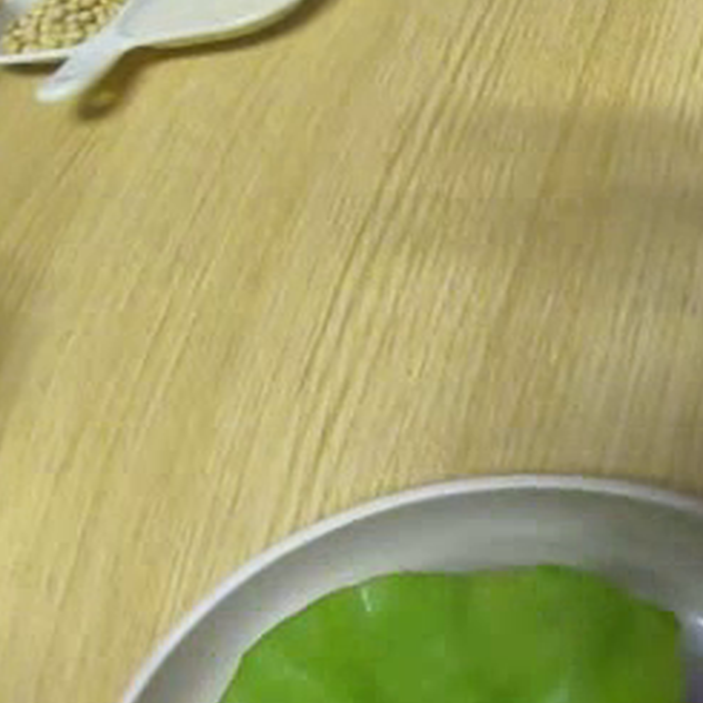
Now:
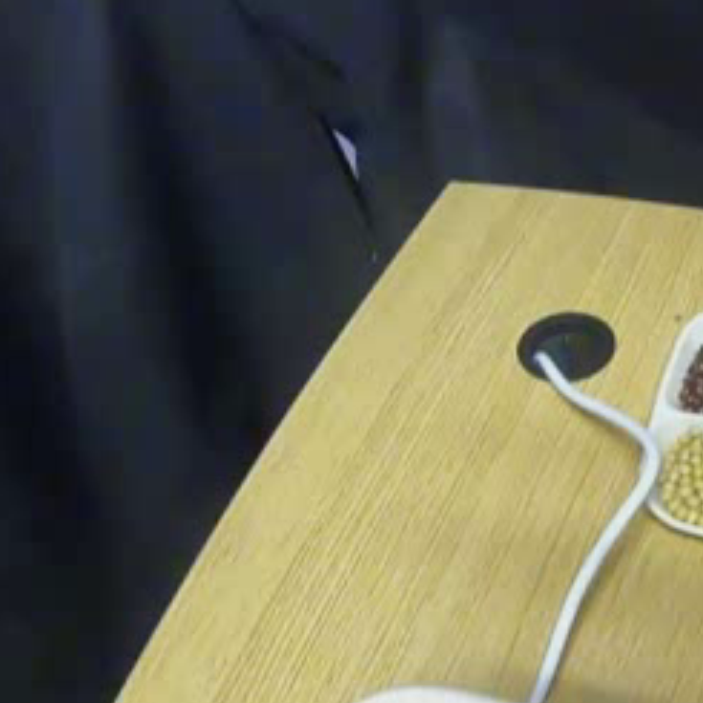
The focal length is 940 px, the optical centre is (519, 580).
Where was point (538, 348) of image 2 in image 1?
out of view
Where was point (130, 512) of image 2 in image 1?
out of view
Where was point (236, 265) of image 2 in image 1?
out of view
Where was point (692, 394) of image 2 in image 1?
out of view
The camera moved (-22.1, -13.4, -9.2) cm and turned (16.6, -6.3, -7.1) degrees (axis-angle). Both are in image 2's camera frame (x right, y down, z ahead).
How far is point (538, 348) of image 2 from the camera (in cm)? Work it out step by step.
In image 1: out of view, so can't triangulate
Estimated depth ≈ 55.5 cm
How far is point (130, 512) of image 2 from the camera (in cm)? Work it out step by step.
In image 1: out of view, so can't triangulate
Estimated depth ≈ 96.4 cm
